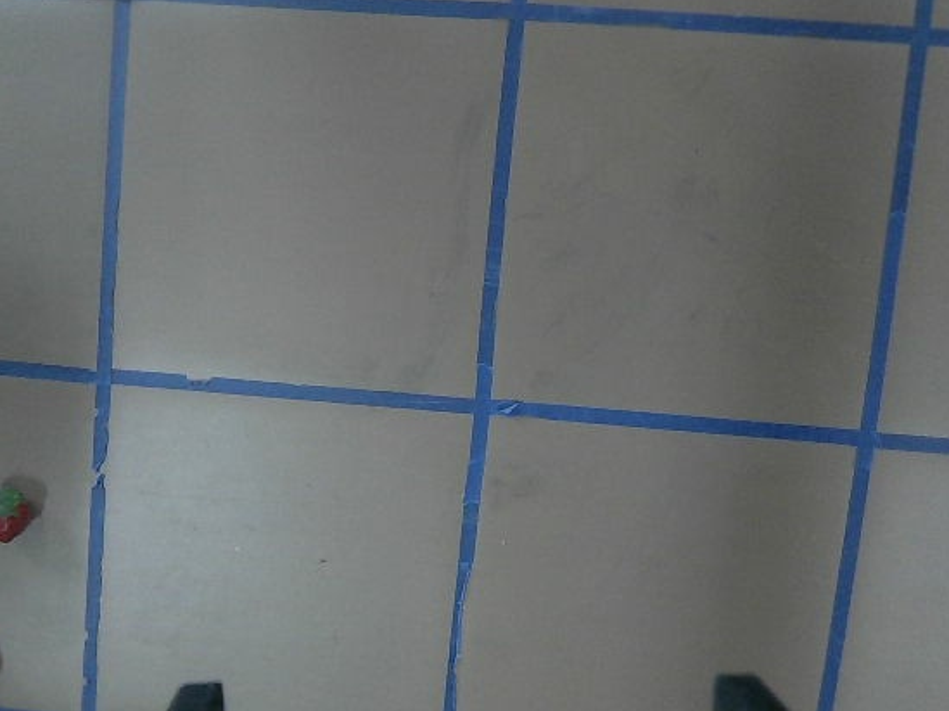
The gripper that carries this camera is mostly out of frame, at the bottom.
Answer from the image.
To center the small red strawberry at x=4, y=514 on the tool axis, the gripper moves 0.268 meters left and 0.045 meters down.
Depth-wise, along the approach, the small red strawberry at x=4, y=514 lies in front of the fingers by 0.340 meters.
